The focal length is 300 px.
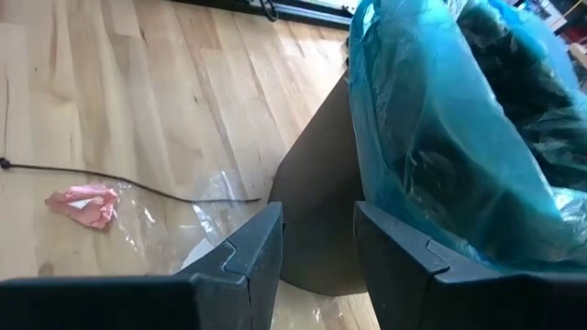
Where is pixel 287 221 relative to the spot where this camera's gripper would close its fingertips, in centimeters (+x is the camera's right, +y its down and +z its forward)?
(-1.7, 4.5, 22.9)

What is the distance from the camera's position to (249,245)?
70 millimetres

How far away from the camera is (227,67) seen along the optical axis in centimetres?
50.1

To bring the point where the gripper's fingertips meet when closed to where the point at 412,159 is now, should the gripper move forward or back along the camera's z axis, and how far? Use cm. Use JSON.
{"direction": "forward", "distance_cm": 3.5}

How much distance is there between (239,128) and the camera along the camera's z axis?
451mm

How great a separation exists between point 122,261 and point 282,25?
0.537 meters

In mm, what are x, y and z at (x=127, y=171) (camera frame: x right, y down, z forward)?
(-195, 8, 347)

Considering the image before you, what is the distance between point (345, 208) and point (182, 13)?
464 mm

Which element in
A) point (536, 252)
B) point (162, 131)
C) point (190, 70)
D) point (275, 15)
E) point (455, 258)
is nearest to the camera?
point (455, 258)

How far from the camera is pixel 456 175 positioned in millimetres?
134

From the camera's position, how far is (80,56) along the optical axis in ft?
1.284

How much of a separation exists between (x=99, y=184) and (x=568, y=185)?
0.431 metres

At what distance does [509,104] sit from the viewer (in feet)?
0.976

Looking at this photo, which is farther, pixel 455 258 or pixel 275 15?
pixel 275 15

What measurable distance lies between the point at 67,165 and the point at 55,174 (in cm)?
1.5

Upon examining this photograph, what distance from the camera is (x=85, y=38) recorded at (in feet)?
1.337

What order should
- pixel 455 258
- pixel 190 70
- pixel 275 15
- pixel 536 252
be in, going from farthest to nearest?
pixel 275 15
pixel 190 70
pixel 536 252
pixel 455 258

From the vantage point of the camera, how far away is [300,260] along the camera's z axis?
0.329 metres

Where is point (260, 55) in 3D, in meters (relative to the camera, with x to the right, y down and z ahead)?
(-0.061, -0.205, 0.555)

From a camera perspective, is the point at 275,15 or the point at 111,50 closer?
the point at 111,50

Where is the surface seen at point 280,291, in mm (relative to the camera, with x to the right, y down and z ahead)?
(-16, 154, 360)

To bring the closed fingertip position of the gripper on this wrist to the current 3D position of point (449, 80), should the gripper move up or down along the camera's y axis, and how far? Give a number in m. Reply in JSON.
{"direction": "up", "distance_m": 0.058}

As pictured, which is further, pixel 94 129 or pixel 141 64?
pixel 141 64

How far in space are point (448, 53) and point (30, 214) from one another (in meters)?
0.376

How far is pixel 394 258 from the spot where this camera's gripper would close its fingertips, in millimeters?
39

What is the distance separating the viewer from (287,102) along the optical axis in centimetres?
52.6

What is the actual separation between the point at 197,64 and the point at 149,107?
12.0cm
